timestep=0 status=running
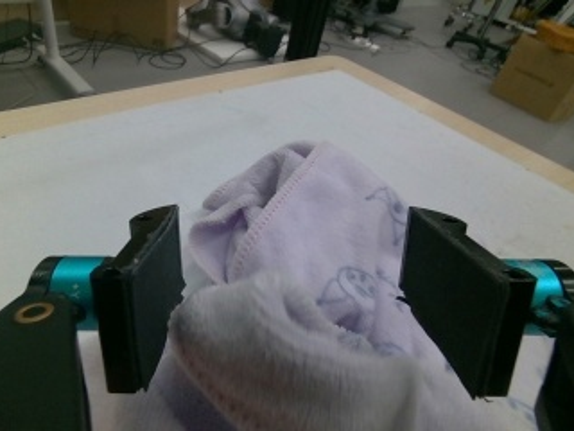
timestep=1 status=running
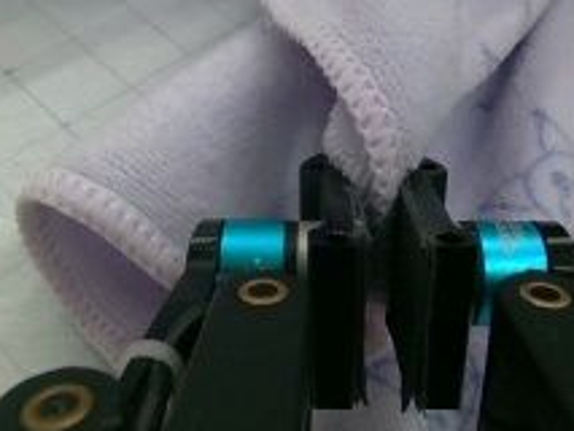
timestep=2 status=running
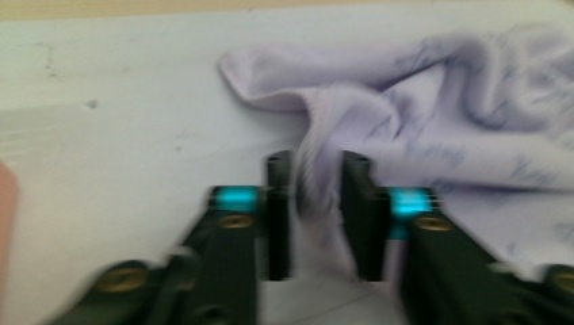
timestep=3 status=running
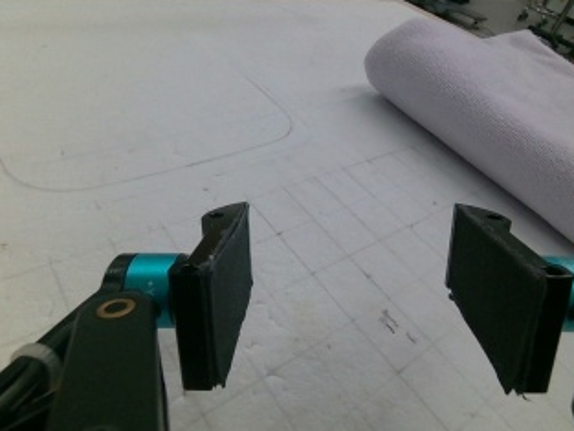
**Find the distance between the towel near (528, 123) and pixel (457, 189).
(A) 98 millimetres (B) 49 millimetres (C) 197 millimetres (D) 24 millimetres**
B

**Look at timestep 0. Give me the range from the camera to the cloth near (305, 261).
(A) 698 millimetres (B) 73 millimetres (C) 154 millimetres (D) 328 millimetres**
C

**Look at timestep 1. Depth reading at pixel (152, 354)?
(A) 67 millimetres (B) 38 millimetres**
A

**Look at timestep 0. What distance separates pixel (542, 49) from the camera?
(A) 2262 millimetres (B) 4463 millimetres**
A

